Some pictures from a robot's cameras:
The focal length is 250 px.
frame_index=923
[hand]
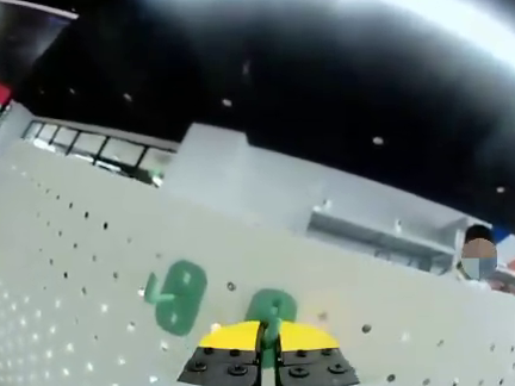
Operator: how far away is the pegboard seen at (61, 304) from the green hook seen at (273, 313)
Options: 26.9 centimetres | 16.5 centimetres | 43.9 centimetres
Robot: 16.5 centimetres
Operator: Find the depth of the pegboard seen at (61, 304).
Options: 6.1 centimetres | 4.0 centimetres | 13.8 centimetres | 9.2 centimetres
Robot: 13.8 centimetres
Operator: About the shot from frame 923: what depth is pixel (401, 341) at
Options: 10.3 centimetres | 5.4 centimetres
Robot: 10.3 centimetres
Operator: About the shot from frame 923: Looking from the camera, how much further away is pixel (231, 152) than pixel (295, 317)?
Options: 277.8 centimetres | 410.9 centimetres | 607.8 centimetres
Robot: 277.8 centimetres
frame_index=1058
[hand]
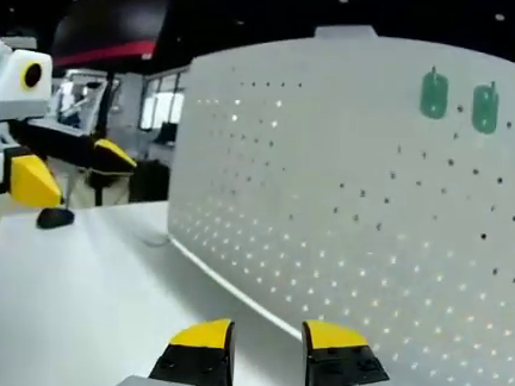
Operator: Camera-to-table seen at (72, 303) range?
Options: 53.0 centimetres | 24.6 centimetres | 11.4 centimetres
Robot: 24.6 centimetres
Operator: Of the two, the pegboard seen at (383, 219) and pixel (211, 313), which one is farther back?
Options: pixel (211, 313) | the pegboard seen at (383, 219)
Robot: pixel (211, 313)
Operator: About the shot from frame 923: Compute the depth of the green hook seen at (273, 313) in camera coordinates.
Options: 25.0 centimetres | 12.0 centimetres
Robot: 12.0 centimetres
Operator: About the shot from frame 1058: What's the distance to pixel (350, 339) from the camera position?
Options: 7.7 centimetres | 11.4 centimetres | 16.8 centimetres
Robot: 7.7 centimetres
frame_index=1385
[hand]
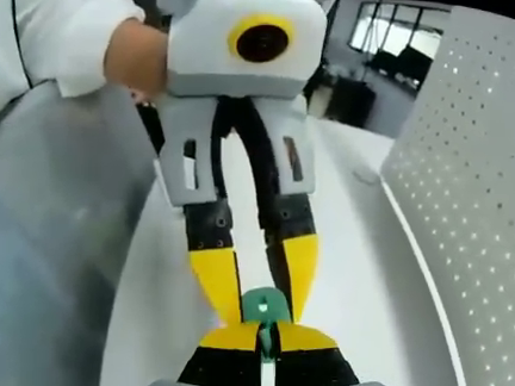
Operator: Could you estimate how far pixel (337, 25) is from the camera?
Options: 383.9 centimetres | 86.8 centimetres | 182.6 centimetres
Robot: 383.9 centimetres
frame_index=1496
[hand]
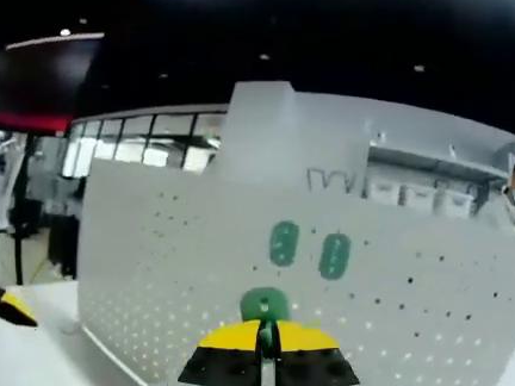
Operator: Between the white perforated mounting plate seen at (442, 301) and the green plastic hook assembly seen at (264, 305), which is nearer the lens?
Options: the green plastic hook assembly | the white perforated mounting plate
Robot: the green plastic hook assembly
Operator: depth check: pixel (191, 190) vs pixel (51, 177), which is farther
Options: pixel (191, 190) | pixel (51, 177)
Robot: pixel (51, 177)
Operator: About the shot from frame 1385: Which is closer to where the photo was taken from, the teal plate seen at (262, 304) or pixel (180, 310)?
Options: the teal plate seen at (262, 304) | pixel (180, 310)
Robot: the teal plate seen at (262, 304)
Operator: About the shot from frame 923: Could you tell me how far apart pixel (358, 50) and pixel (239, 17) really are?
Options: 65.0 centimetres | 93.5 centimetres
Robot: 93.5 centimetres
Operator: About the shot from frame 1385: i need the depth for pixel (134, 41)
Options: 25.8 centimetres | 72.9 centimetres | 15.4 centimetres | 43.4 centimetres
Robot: 15.4 centimetres
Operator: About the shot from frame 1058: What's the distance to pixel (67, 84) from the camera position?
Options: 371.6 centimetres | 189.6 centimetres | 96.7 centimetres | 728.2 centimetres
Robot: 371.6 centimetres
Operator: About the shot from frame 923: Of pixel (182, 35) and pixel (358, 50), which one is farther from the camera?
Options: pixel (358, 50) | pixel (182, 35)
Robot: pixel (182, 35)
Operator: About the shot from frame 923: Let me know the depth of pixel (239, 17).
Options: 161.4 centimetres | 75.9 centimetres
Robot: 161.4 centimetres
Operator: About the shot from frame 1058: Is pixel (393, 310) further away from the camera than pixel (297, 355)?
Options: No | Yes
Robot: No
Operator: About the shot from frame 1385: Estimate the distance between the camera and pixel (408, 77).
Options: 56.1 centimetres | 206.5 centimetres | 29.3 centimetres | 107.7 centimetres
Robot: 206.5 centimetres
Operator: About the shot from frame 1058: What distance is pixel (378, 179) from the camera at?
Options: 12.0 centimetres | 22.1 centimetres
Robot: 22.1 centimetres
